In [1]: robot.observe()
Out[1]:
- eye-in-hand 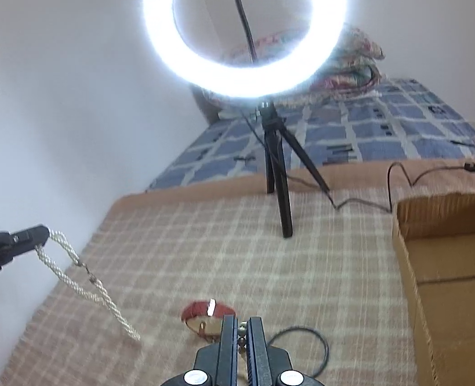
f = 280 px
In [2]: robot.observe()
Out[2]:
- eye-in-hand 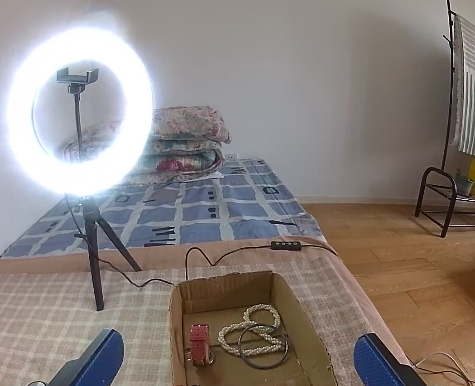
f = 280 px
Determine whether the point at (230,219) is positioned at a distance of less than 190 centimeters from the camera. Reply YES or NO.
YES.

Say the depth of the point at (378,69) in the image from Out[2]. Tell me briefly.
Its depth is about 158.5 centimeters.

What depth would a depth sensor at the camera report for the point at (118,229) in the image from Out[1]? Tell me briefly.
About 62.3 centimeters from the camera.

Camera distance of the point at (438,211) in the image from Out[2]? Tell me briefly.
174.6 centimeters or so.

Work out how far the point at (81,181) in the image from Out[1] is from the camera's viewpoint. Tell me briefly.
I'd say 63.3 centimeters.

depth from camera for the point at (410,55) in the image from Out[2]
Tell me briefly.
The point at (410,55) in the image from Out[2] sits about 154.9 centimeters away.

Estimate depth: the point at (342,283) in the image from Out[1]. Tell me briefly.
Close to 31.0 centimeters.

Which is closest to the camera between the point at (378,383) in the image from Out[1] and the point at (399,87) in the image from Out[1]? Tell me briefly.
The closer one is the point at (378,383) in the image from Out[1].

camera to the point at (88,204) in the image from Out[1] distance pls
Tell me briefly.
Around 64.8 centimeters.

